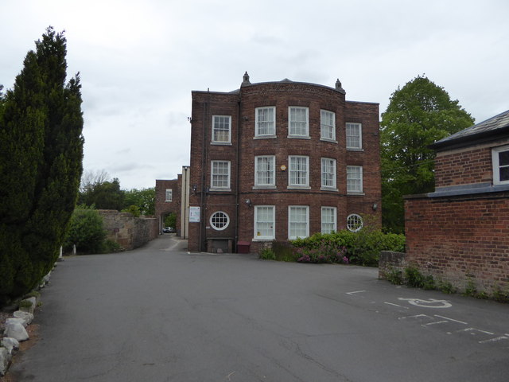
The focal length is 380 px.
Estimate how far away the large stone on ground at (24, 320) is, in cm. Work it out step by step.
Edges: (14, 311), (31, 322)
Real size ≈ 33.0 cm
Apparent size = √((31 − 14)² + (322 − 311)²) = 20 px
Distance = focal length × real size ÷ apparent size = 380 × 33.0 ÷ 20 = 627.0 cm
